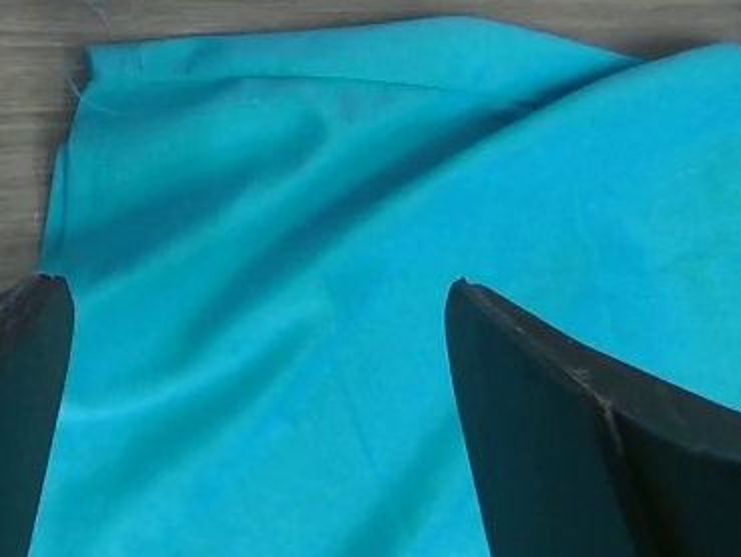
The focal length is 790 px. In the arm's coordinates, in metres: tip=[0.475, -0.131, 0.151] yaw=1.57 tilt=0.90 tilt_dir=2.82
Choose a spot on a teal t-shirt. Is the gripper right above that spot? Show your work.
Teal t-shirt: at (270, 210)
Where the gripper would land: (122, 237)
Gap right in the picture ≈ 0.054 m
Gap up in the picture ≈ 0.008 m
Picture right, in the arm's axes = (cos(yaw), sin(yaw)) = (cos(1.57), sin(1.57)) = (0.001, 1.000)
Picture up, in the arm's axes = (-sin(yaw), cos(yaw)) = (-1.000, 0.001)
Move = gap right * picture right + gap up * picture up = 0.054 * (0.001, 1.000) + 0.008 * (-1.000, 0.001) = (-0.008, 0.054) m
Target = tip + move = (0.475, -0.131) + (-0.008, 0.054) = (0.467, -0.077) m
Length of the move = sqrt((-0.008)^2 + 0.054^2) = 0.055 m
Lined up (within 0.02 m)? 0.055 >= 0.02, so no
